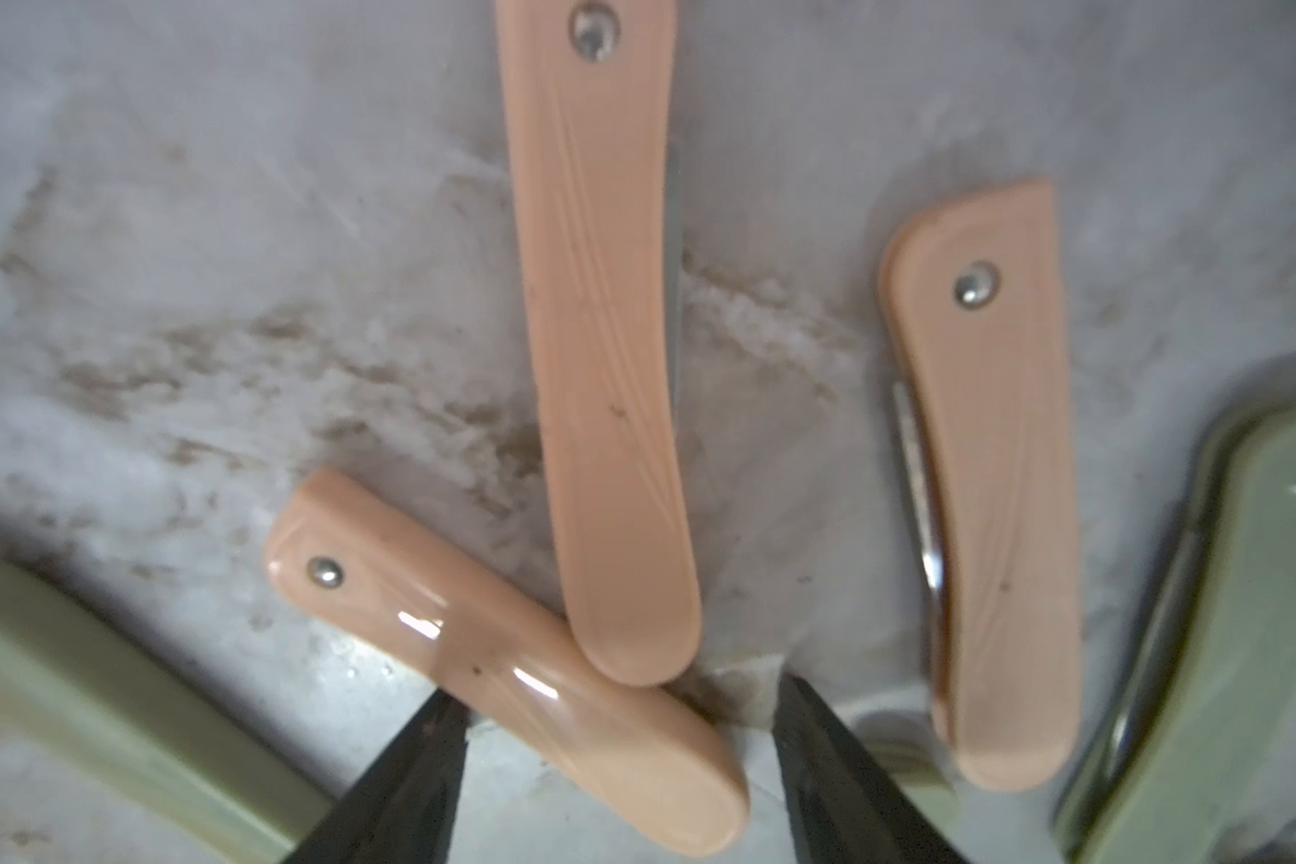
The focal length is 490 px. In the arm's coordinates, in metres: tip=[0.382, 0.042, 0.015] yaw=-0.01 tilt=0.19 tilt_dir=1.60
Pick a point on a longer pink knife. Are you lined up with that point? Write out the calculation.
Longer pink knife: pixel (600, 373)
Spot straight below the gripper: (628, 707)
Offset right in the image ≈ -0.005 m
Offset up in the image ≈ 0.063 m
Image right, in the arm's axes = (cos(yaw), sin(yaw)) = (cos(-0.01), sin(-0.01)) = (1.000, -0.010)
Image up, in the arm's axes = (-sin(yaw), cos(yaw)) = (0.010, 1.000)
Move = offset right * image right + offset up * image up = -0.005 * (1.000, -0.010) + 0.063 * (0.010, 1.000) = (-0.004, 0.063) m
Goal = tip + move = (0.382, 0.042) + (-0.004, 0.063) = (0.378, 0.105) m
Length of the move = sqrt((-0.004)^2 + 0.063^2) = 0.063 m
Lined up (within 0.02 m)? 0.063 >= 0.02, so no
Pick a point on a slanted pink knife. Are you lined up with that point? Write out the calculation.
Slanted pink knife: pixel (505, 667)
Spot straight below the gripper: (628, 707)
Offset right in the image ≈ -0.021 m
Offset up in the image ≈ 0.016 m
Image right, in the arm's axes = (cos(yaw), sin(yaw)) = (cos(-0.01), sin(-0.01)) = (1.000, -0.010)
Image up, in the arm's axes = (-sin(yaw), cos(yaw)) = (0.010, 1.000)
Move = offset right * image right + offset up * image up = -0.021 * (1.000, -0.010) + 0.016 * (0.010, 1.000) = (-0.021, 0.016) m
Goal = tip + move = (0.382, 0.042) + (-0.021, 0.016) = (0.361, 0.058) m
Length of the move = sqrt((-0.021)^2 + 0.016^2) = 0.026 m
Lined up (within 0.02 m)? 0.026 >= 0.02, so no
